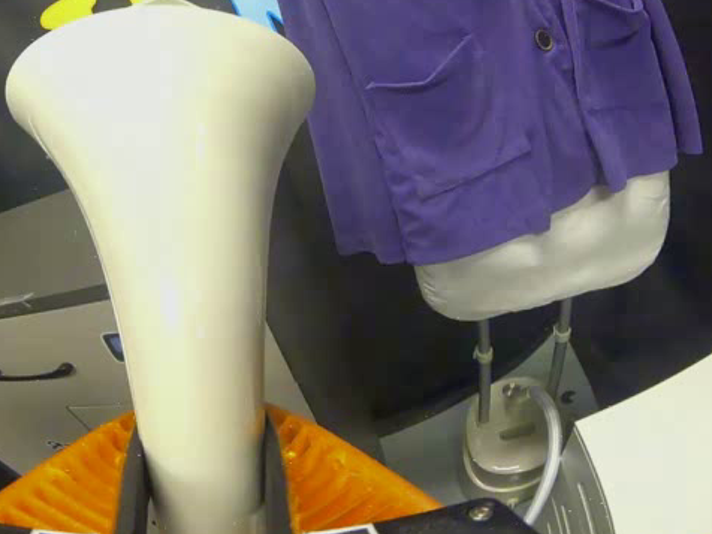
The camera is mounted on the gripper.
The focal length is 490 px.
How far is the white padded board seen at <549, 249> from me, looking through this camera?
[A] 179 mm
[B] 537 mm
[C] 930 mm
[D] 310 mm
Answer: [B] 537 mm
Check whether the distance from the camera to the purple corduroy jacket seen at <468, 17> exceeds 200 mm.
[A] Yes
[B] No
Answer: [A] Yes
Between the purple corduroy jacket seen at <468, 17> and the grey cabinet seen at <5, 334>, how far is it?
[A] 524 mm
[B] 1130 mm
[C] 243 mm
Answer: [A] 524 mm
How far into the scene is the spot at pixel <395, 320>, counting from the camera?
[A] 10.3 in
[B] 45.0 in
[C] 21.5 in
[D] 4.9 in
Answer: [B] 45.0 in
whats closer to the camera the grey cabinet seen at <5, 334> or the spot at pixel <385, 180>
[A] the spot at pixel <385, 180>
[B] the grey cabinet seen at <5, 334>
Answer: [B] the grey cabinet seen at <5, 334>
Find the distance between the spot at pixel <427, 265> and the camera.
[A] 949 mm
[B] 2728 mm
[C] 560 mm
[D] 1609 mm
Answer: [C] 560 mm
